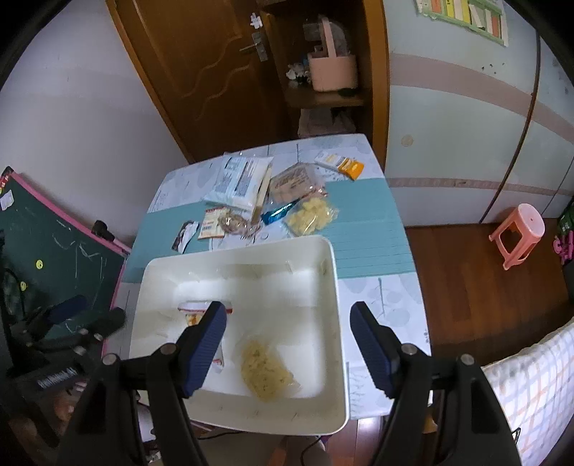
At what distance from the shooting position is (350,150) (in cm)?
50.5

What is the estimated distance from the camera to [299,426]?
19.0 centimetres

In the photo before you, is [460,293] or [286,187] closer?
[286,187]

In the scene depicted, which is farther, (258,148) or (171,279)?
(258,148)

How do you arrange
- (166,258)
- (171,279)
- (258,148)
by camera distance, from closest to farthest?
(166,258) → (171,279) → (258,148)

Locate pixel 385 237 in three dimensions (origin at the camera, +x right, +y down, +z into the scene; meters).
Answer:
(0.171, -0.016, 0.358)

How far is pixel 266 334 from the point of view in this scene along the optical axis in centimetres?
31.5

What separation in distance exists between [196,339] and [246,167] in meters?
0.447

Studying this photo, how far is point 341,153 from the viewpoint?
1.661 feet

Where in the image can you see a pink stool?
[516, 237]

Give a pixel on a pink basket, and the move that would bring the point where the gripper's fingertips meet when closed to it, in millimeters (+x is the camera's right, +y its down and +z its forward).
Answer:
[332, 69], offset (158, -670, 449)

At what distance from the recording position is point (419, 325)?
0.268 meters

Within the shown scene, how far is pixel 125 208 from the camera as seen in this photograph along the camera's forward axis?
0.957 meters

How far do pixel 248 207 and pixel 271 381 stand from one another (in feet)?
1.082

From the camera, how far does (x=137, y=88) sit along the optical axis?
855 mm

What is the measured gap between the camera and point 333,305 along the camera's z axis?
10.93 inches

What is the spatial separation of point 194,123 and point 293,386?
1.575 metres

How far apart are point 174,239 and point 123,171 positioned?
87.6cm

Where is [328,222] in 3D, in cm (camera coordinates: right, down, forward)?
(7.2, -4.3, 37.7)
